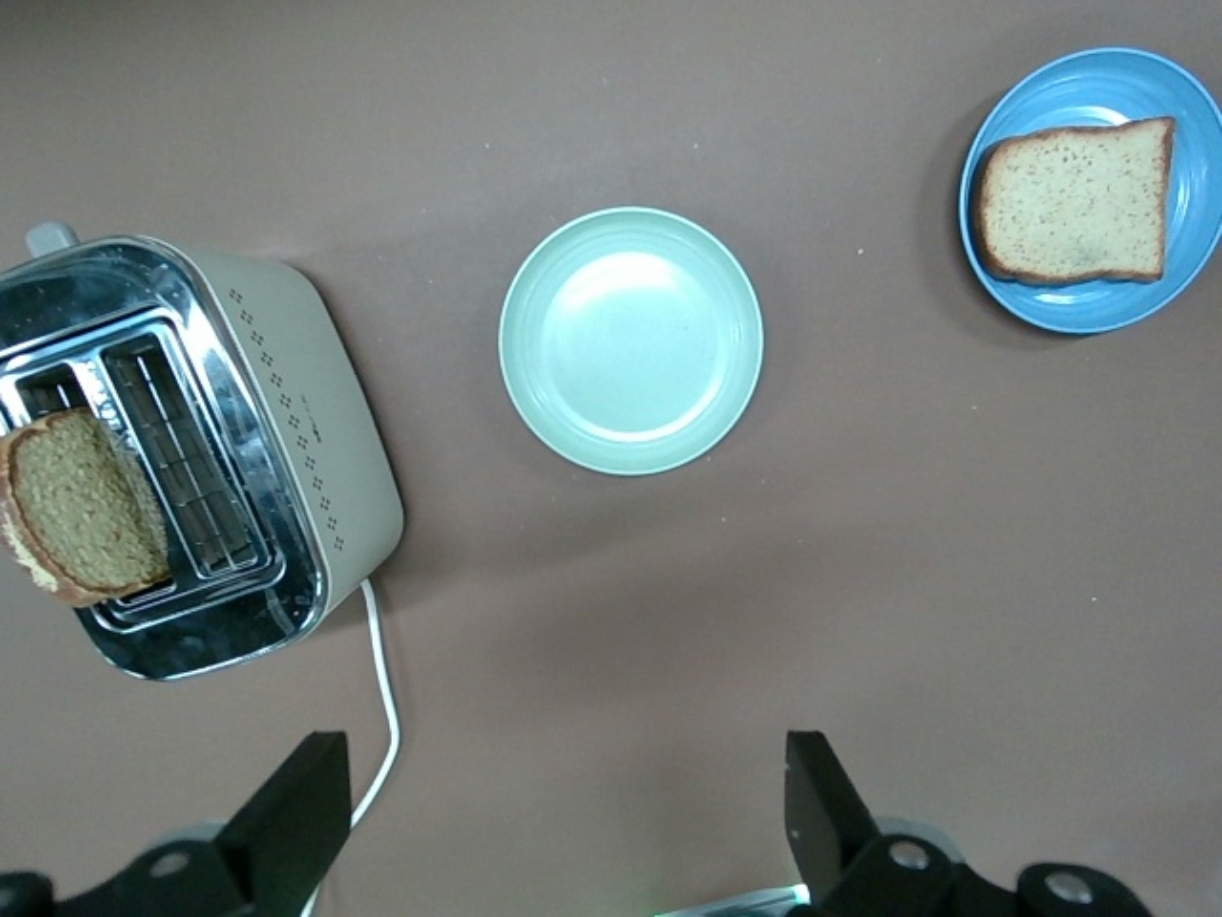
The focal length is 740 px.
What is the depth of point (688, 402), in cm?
58.2
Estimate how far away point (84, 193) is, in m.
0.564
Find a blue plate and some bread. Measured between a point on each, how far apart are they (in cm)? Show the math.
Blue plate: pixel (1104, 85), depth ≈ 54.2 cm
Bread: pixel (1072, 199), depth ≈ 53.9 cm
Difference across the image ≈ 8.9 cm
Depth difference = 54.2 − 53.9 = 0.3 cm
Total distance = √(difference across the image² + depth difference²) = √(8.9² + 0.3²) = 8.9 cm
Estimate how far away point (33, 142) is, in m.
0.557
